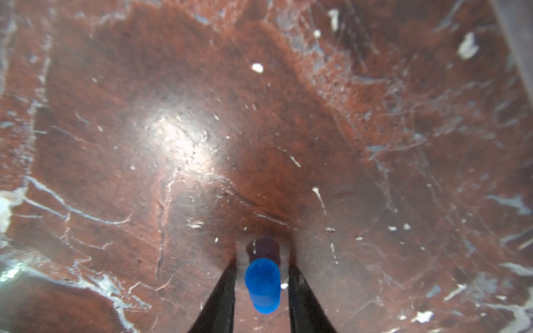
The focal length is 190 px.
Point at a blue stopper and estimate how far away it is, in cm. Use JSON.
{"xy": [263, 276], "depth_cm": 8.6}
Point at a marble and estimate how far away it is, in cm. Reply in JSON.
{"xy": [358, 149], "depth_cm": 7.0}
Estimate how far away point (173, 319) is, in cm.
11.4
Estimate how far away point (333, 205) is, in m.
0.080
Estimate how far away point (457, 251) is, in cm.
8.8
